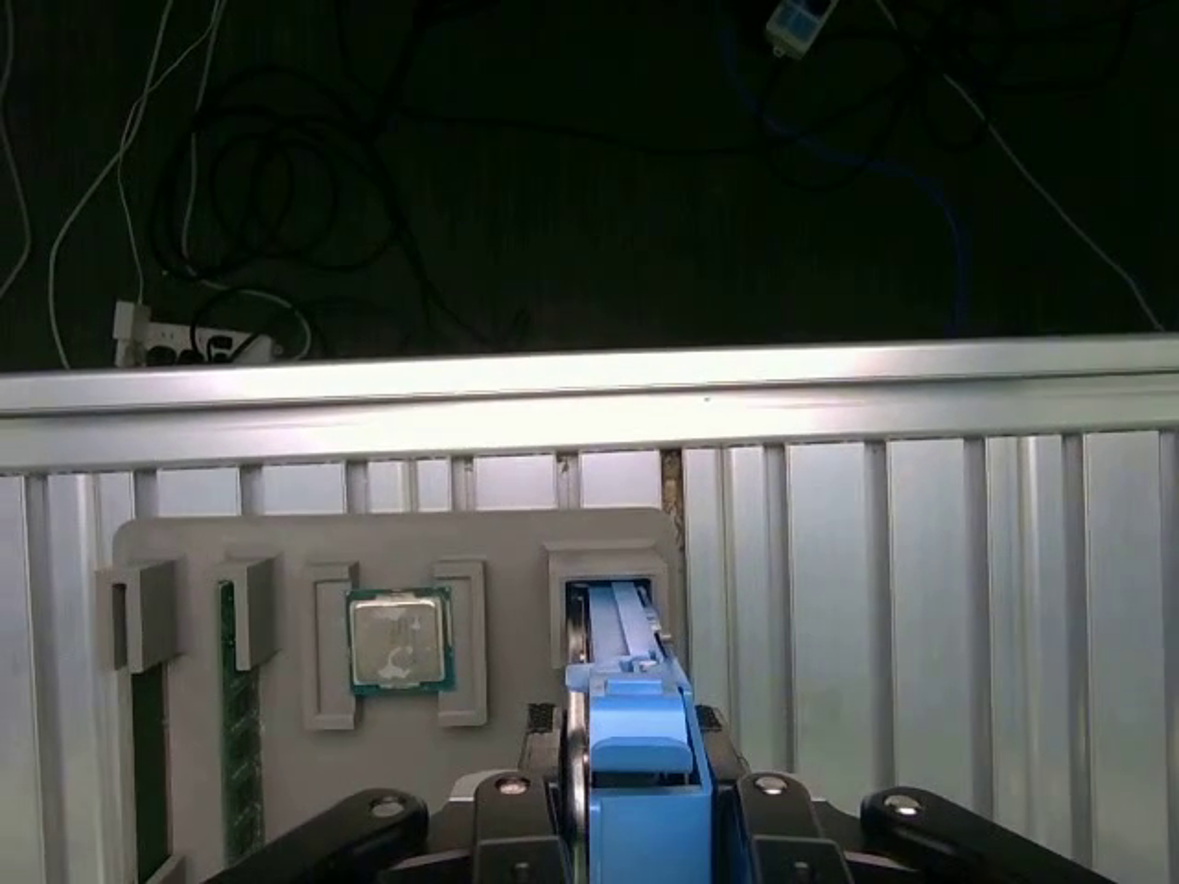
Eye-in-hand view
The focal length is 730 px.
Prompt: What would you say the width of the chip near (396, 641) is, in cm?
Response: Close to 3.6 cm.

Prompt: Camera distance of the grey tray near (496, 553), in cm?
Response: The camera is 26.6 cm from the grey tray near (496, 553).

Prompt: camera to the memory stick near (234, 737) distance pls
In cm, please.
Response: 24.5 cm, roughly.

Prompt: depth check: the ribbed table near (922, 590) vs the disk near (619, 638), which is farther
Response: The ribbed table sits farther back.

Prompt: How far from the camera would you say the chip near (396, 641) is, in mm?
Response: About 254 mm.

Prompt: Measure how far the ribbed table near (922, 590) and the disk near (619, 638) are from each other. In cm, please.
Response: 16.3 cm or so.

